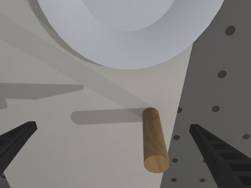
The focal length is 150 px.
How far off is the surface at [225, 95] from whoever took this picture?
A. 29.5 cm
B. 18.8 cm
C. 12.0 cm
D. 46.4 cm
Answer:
B
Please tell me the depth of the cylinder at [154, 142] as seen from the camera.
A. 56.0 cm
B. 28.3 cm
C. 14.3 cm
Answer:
C
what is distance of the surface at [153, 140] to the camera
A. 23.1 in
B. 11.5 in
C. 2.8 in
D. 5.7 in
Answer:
D
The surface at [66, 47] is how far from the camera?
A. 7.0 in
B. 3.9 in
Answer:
A
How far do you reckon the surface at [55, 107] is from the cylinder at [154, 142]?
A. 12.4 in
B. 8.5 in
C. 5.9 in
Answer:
C
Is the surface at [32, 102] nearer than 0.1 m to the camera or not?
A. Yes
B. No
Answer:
B
